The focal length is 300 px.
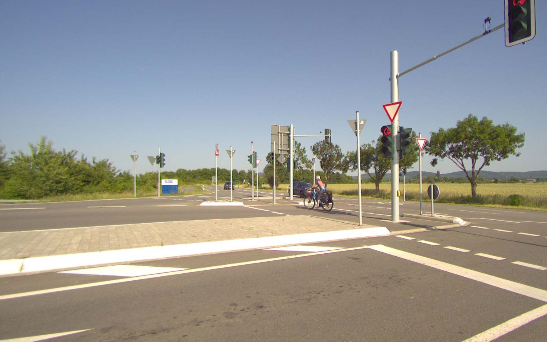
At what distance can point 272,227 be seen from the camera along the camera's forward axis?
309 inches

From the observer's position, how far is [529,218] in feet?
39.7

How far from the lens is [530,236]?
7.92 meters

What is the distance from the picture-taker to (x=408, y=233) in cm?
791

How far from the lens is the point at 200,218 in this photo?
31.9 feet

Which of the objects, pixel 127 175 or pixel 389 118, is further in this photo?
pixel 127 175

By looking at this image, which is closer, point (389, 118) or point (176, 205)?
point (389, 118)

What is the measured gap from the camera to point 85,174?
34945 millimetres

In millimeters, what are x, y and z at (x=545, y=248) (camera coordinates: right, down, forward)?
(6003, 1645, 6424)

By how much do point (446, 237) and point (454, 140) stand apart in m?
29.8

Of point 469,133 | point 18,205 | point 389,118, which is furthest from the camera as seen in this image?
point 469,133

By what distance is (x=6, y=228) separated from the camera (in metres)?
7.78

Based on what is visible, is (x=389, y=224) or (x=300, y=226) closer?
(x=300, y=226)

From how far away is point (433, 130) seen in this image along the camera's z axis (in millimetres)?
34182

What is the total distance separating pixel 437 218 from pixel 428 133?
27.1 m

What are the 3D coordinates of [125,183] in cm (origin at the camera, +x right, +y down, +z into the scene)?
(-1833, 153, 3797)

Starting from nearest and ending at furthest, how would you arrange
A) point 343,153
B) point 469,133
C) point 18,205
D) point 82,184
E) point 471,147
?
1. point 18,205
2. point 469,133
3. point 82,184
4. point 471,147
5. point 343,153

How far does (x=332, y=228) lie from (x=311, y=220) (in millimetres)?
1748

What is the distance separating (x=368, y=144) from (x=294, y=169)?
89.2ft

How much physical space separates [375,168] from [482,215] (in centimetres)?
3371

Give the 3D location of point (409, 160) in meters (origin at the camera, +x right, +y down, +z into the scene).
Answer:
(18.54, -1.40, 40.45)

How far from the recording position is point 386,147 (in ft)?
35.6

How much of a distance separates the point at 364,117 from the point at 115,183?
37.5 metres
